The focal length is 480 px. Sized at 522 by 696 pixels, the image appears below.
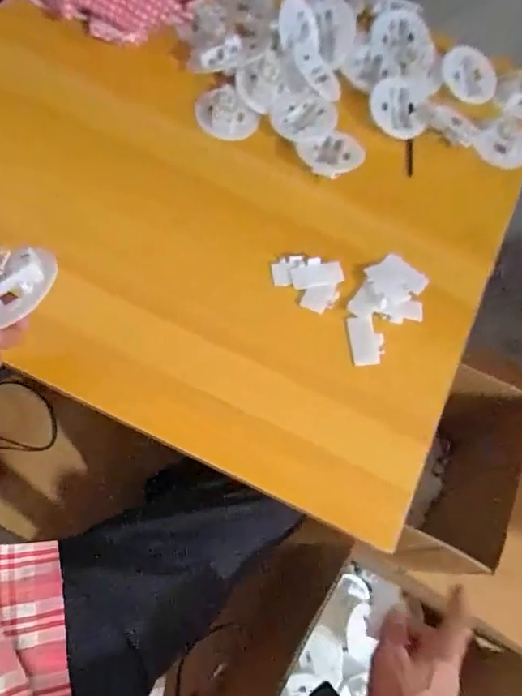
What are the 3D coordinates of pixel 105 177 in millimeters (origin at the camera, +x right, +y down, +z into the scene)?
(-160, -170, 501)

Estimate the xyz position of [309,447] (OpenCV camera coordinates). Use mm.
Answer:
(41, 88, 413)

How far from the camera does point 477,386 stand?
733 mm

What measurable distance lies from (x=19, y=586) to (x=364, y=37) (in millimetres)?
655

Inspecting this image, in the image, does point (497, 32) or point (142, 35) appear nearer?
point (142, 35)

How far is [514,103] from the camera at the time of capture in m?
0.592

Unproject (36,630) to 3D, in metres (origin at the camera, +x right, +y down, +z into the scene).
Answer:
(-0.172, 0.217, 0.332)

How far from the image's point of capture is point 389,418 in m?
0.424

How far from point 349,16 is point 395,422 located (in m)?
0.464

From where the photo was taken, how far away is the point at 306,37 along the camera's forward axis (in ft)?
1.845

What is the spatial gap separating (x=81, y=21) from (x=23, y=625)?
59.4 centimetres

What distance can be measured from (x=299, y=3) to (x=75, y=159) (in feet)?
0.933

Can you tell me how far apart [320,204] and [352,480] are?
10.57 inches

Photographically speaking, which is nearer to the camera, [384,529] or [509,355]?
[384,529]

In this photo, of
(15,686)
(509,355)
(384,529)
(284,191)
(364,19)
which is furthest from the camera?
(509,355)

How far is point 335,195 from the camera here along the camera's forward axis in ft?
1.653

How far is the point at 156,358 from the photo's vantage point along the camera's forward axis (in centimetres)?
41.8

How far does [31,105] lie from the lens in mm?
522

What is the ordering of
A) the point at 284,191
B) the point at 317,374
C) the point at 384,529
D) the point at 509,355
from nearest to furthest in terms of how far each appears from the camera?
the point at 384,529 → the point at 317,374 → the point at 284,191 → the point at 509,355

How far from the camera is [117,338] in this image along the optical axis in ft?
1.380

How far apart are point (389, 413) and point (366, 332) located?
0.255ft

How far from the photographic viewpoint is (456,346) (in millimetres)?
449

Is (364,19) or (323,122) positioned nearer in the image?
(323,122)
